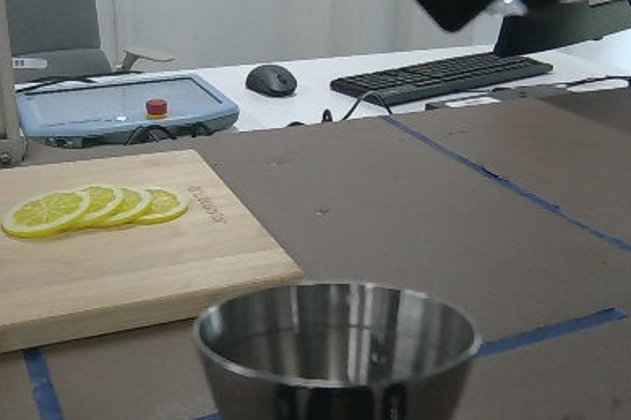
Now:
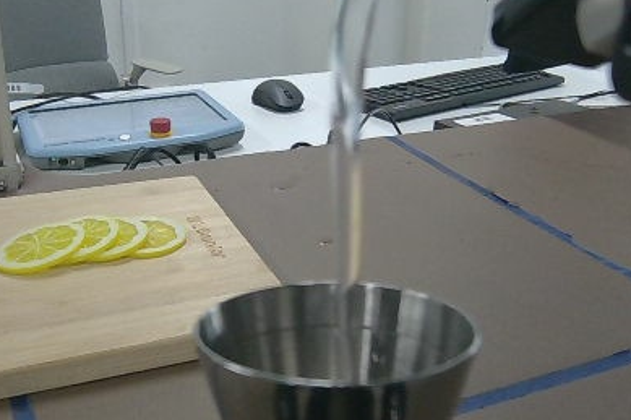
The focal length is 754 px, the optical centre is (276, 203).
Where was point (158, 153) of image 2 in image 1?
[155, 130]
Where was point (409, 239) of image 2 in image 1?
[403, 209]
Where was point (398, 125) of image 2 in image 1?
[390, 108]
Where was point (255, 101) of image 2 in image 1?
[249, 85]
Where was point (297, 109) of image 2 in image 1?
[290, 93]
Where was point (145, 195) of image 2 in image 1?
[146, 167]
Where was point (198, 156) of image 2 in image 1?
[195, 135]
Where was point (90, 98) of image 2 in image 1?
[85, 81]
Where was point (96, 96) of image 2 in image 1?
[91, 80]
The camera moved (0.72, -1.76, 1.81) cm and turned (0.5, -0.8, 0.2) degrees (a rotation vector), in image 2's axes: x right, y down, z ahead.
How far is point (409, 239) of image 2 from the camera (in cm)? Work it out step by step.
In image 1: (403, 209)
Lens distortion: small
Without the rotation = (403, 209) rotated by (-0.5, 0.8, -0.2) degrees = (414, 215)
Parallax in y = 215 - 239 = -24 px
Pixels from centre = 215 - 203 = 12 px
Depth = (focal length * move down - pixels from centre * move ahead) / parallax = (754 * (-1.76) - 12 * 1.81) / (-24) = (-1327.04 - 21.72) / (-24) = -1348.76 / (-24) = 56.2 cm
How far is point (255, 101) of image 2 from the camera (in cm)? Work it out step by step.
In image 1: (249, 85)
Lens distortion: small
Without the rotation = (249, 85) rotated by (-0.5, 0.8, -0.2) degrees = (259, 92)
Parallax in y = 92 - 101 = -9 px, too small to triangulate
Depth ~ 128.7 cm
